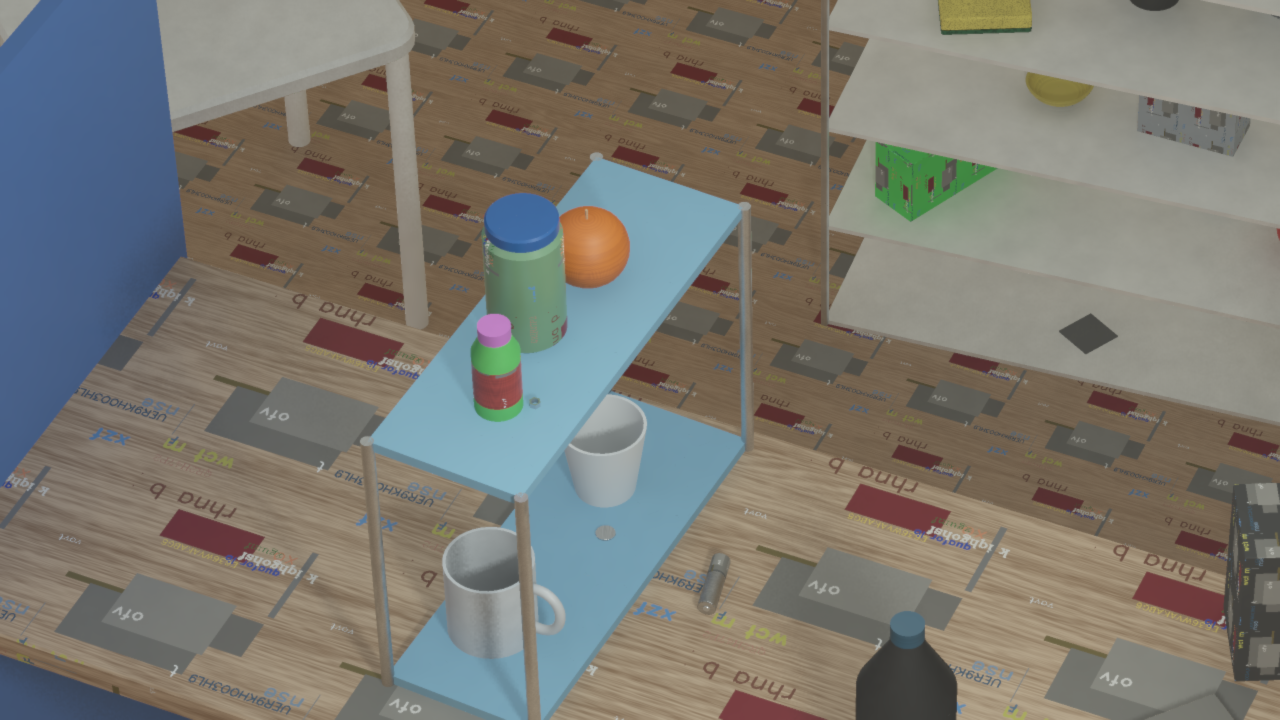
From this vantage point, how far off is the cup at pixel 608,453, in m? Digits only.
4.68
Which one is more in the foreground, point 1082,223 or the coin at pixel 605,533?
coin at pixel 605,533
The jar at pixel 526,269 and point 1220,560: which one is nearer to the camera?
jar at pixel 526,269
